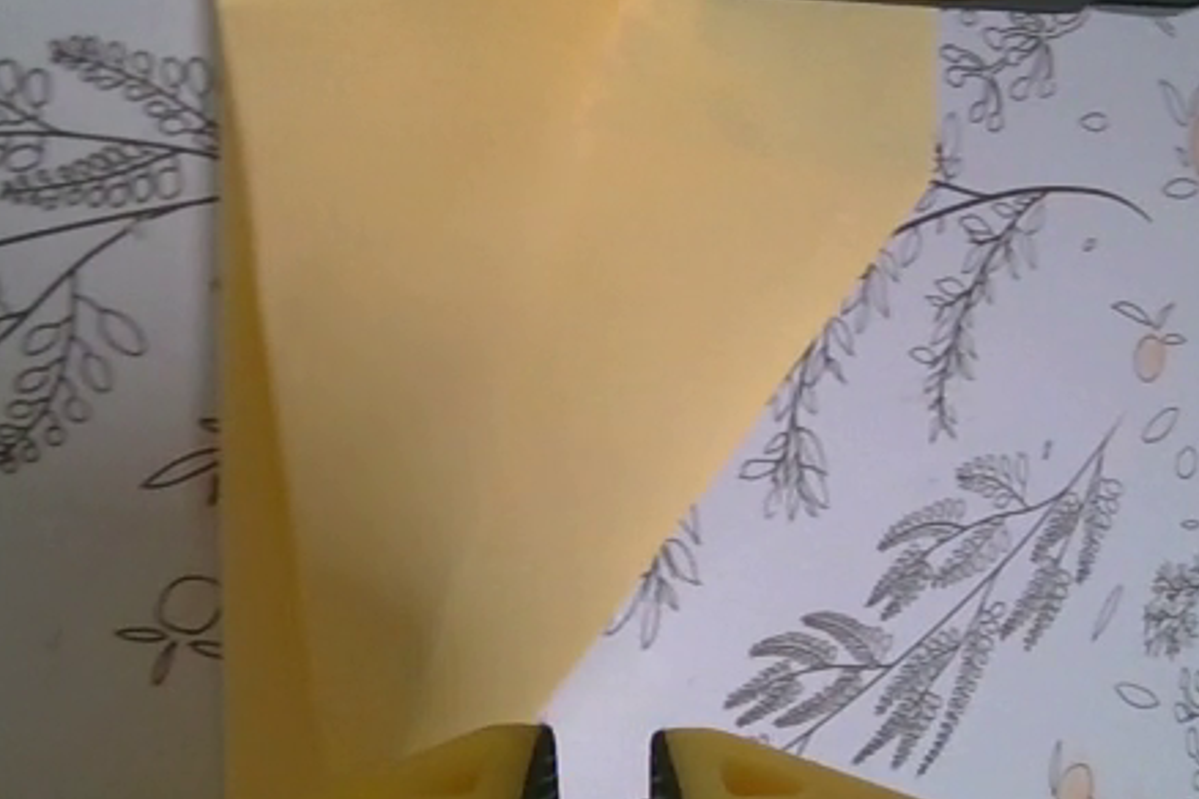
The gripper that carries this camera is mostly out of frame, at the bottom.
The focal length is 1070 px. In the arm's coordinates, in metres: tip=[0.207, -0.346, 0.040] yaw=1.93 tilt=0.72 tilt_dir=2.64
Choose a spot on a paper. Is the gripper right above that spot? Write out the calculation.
Paper: pixel (524, 332)
Going straight down, the gripper lands at: (474, 704)
Error right in the image ≈ 0.007 m
Error up in the image ≈ 0.040 m
Image right, in the arm's axes = (cos(yaw), sin(yaw)) = (cos(1.93), sin(1.93)) = (-0.352, 0.936)
Image up, in the arm's axes = (-sin(yaw), cos(yaw)) = (-0.936, -0.352)
Move = error right × image right + error up × image up = 0.007 × (-0.352, 0.936) + 0.040 × (-0.936, -0.352) = (-0.040, -0.008) m
Target = tip + move = (0.207, -0.346) + (-0.040, -0.008) = (0.167, -0.354) m
Length of the move = √((-0.040)² + (-0.008)²) = 0.041 m
Lined up (within 0.02 m)? 0.041 ≥ 0.02, so no
